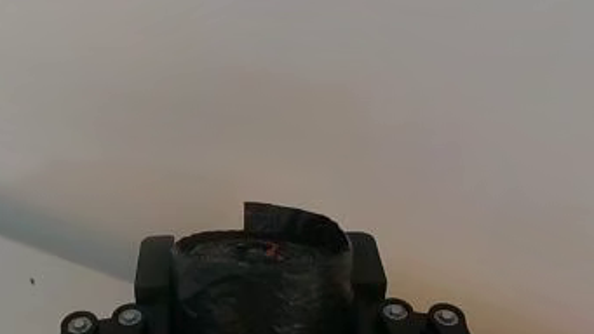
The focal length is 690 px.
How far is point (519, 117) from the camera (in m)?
0.17
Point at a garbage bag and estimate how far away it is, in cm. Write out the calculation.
Position in the image: (260, 319)
Endpoints: (174, 308), (351, 304)
Apparent size = sqrt((351 - 174)^2 + (308 - 304)^2) = 177 px
Actual size: about 4.1 cm
Depth = focal length * actual size / apparent size = 690 * 4.1 / 177 = 16.0 cm
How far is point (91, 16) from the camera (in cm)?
17.8
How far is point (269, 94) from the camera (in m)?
0.18
